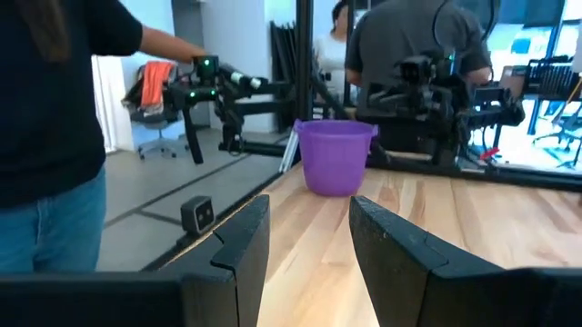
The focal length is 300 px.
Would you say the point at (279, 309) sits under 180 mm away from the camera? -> no
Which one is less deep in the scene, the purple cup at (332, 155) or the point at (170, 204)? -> purple cup at (332, 155)
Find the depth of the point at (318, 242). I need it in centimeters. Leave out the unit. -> 42.9
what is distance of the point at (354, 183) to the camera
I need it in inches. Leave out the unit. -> 23.2
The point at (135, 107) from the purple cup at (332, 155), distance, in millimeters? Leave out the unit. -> 4777
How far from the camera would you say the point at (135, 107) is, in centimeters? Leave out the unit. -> 454.9
